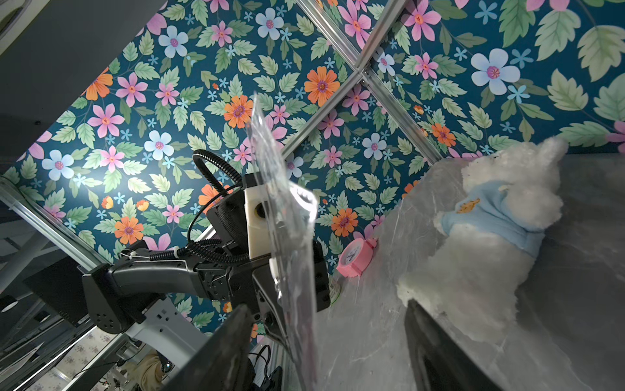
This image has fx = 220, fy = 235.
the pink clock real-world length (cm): 13.2
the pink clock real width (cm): 8.9
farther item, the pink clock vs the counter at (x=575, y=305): pink clock
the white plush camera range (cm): 27.7
